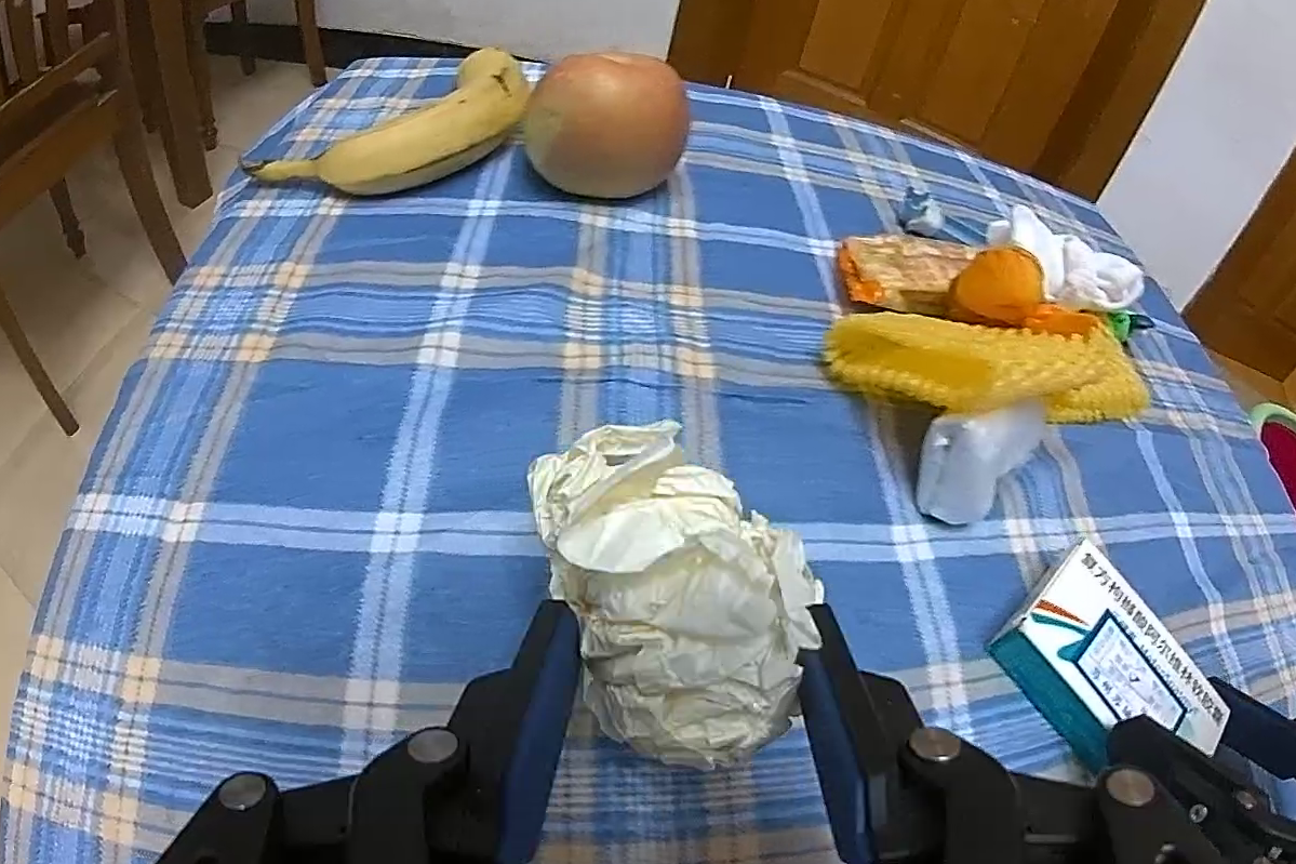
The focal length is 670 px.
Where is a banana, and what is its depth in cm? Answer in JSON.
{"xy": [440, 136], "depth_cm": 23.8}
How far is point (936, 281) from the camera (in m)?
0.260
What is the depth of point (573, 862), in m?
0.124
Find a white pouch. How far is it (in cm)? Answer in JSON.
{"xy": [692, 600], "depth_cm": 10.5}
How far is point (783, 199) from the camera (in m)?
0.307
